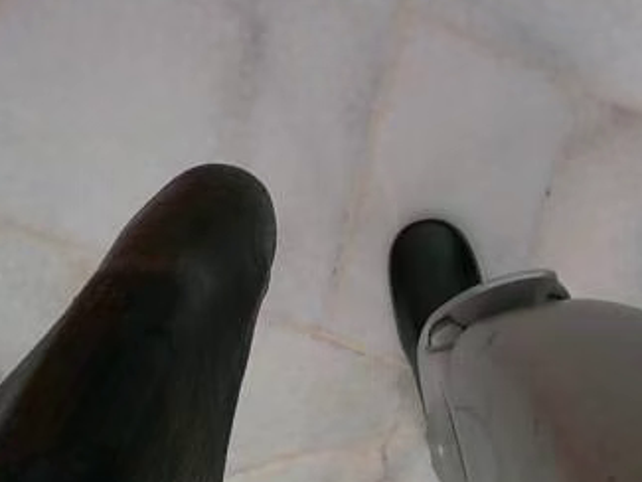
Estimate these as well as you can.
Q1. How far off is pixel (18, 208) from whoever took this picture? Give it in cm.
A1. About 66.8 centimetres

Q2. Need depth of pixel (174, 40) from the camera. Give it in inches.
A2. About 25.3 inches

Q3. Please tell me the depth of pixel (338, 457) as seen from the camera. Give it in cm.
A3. About 63.8 centimetres

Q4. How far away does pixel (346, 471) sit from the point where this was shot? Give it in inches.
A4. About 25.1 inches

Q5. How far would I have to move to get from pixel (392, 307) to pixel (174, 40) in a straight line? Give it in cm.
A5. About 27.0 centimetres

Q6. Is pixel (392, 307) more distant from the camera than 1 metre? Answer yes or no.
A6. No

